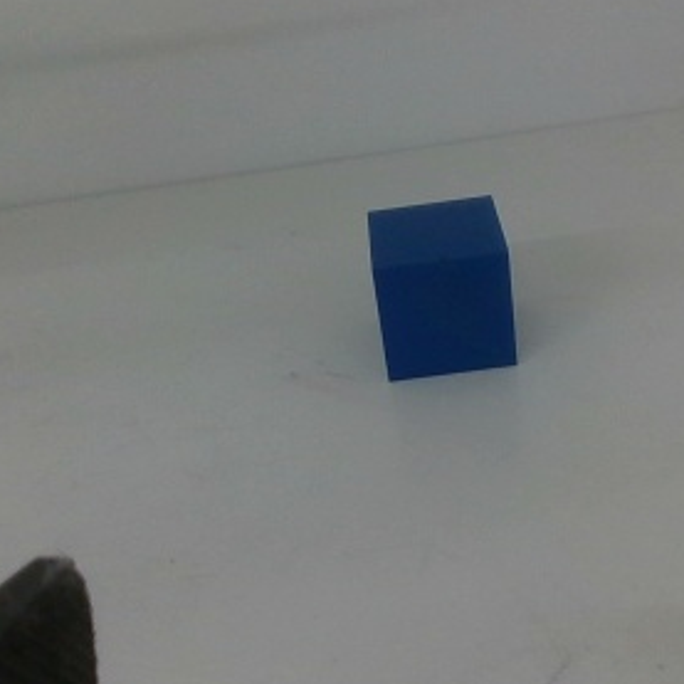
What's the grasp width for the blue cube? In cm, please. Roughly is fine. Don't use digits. five centimetres
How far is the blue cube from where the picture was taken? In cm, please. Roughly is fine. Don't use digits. forty-one centimetres
